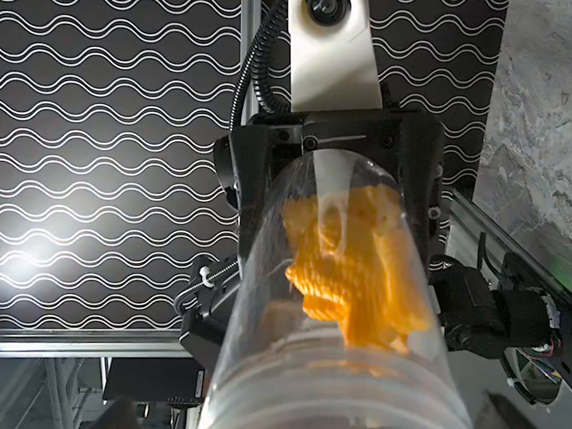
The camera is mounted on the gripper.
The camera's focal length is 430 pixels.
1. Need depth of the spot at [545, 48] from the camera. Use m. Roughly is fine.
0.52 m
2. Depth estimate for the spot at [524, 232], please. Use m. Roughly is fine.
0.57 m
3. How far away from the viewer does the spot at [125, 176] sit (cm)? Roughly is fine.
74 cm
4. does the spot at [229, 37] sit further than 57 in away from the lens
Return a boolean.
false
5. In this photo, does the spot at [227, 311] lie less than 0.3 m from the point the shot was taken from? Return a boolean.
false
